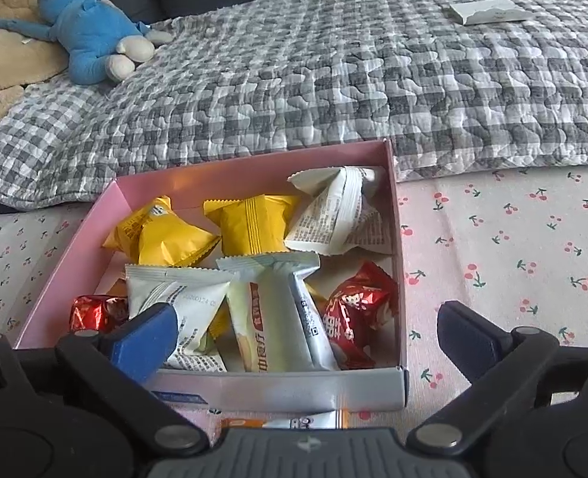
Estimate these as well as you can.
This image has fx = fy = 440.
(1) between the spot at (511,165) and the spot at (291,311) which is further from camera
Solution: the spot at (511,165)
(2) Can you see whether the spot at (533,235) or the spot at (284,295) is farther from the camera?
Solution: the spot at (533,235)
(3) Distance of the spot at (314,396) relative to the spot at (291,311)?
Solution: about 4.5 centimetres
(4) How far is the spot at (314,396) from me, looking through this camera?
Solution: about 21.1 centimetres
(5) For this image, determine the depth of the spot at (303,387).
Solution: about 20.6 centimetres
(6) What's the camera depth reading for the spot at (274,355)?
Solution: about 23.2 centimetres
(7) Report the point-to-point distance between the spot at (284,295) and the spot at (511,165).
Solution: about 21.0 centimetres
